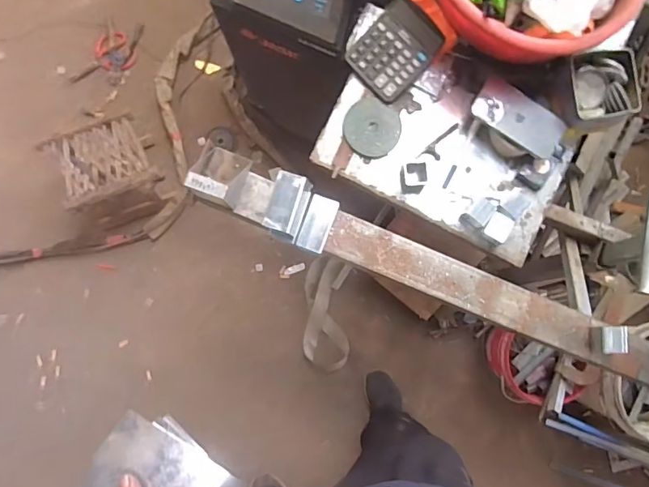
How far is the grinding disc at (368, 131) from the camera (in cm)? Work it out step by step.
Edge pixels: (389, 105), (361, 158)
Actual size ≈ 10.5 cm
Size in the image = √((389 - 361)² + (158 - 105)²) = 60 px
Focal length ≈ 450 px
Distance = focal length · actual size / size in the image = 450 · 10.5 / 60 = 78.8 cm
